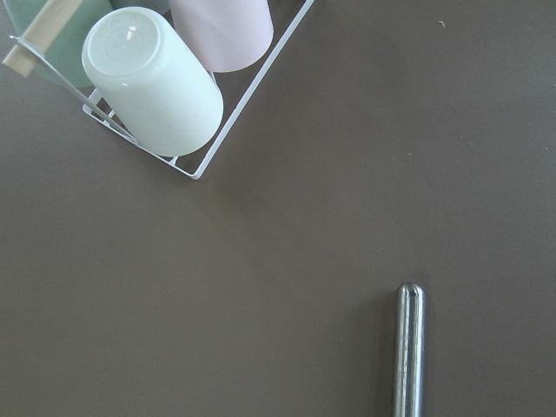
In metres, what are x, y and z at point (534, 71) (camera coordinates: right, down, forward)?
(0.247, -0.134, 0.387)

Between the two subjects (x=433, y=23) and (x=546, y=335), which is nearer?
(x=546, y=335)

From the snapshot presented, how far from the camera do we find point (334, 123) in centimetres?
38.8

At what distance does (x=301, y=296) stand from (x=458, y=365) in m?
0.15

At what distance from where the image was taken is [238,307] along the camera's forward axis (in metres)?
0.37

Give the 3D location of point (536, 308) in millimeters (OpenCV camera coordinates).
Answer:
(226, 86, 353)

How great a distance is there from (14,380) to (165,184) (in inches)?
8.82

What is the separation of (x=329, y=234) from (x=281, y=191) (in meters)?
0.06

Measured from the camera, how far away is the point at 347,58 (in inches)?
15.66

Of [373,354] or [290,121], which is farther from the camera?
[290,121]

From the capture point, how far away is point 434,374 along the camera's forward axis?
13.72 inches

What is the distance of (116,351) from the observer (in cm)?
36.5

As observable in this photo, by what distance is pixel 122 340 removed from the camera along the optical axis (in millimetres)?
366

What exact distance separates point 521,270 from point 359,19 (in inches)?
11.15

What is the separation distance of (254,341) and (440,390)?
166 millimetres

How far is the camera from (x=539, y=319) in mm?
352

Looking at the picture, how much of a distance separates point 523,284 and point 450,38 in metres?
0.24

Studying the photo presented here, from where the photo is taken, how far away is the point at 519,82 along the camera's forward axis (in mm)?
386

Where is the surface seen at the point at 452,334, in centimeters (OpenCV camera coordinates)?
(15.2, 10.8, 35.3)

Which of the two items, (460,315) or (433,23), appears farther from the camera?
(433,23)

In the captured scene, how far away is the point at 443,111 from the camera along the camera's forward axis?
38.5 centimetres
